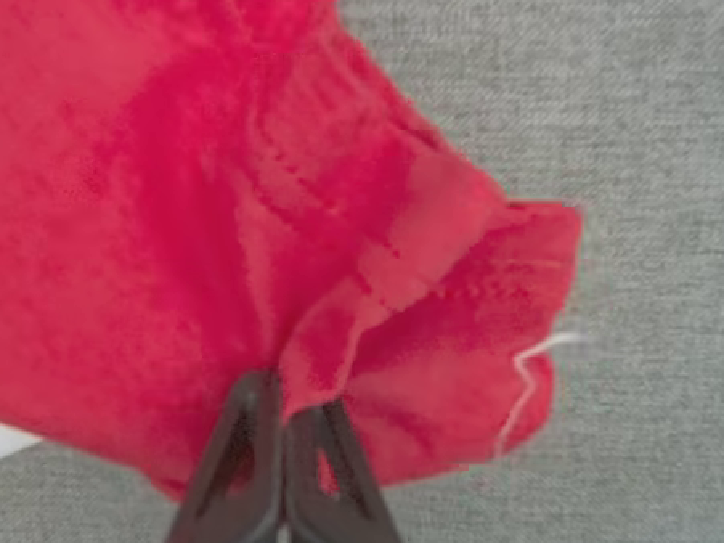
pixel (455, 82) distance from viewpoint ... 5.3 in
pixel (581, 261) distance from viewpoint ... 5.6 in
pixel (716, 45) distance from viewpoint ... 5.5 in
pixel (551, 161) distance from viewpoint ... 5.5 in
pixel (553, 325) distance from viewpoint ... 5.7 in
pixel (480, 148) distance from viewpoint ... 5.4 in
